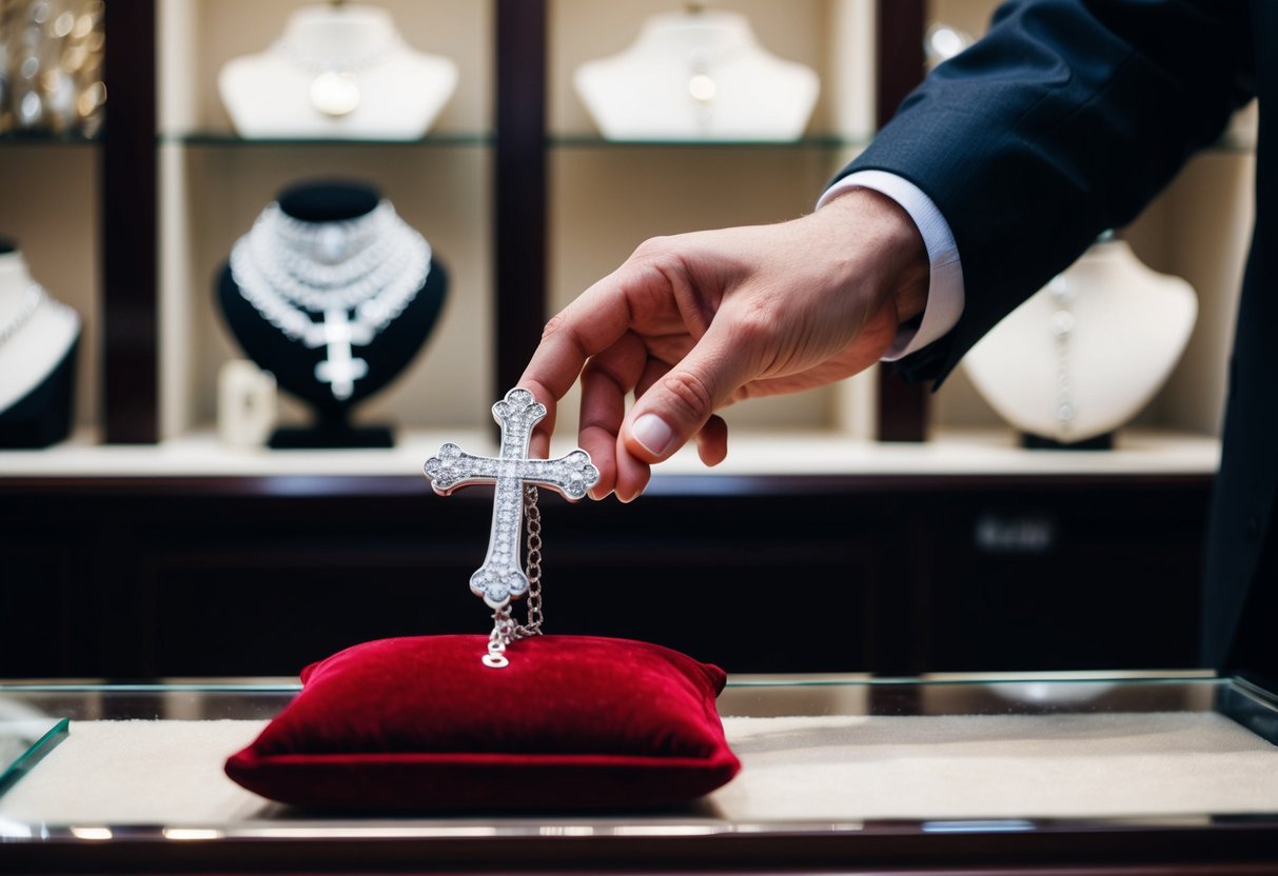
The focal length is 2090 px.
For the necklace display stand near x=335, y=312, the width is 0.19m.
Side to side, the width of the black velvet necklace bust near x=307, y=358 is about 0.22m.
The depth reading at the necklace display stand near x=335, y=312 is 1.74m.
